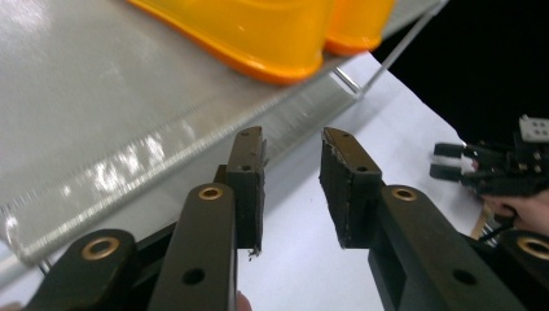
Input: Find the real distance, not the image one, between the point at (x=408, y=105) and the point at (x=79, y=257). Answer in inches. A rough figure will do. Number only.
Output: 22
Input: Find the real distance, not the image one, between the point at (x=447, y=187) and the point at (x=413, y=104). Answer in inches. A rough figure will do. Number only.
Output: 7
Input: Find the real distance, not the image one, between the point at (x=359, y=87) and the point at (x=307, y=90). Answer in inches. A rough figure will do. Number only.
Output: 4
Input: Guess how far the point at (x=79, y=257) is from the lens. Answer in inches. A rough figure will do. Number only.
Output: 2
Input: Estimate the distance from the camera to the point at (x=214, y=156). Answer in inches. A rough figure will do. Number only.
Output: 14
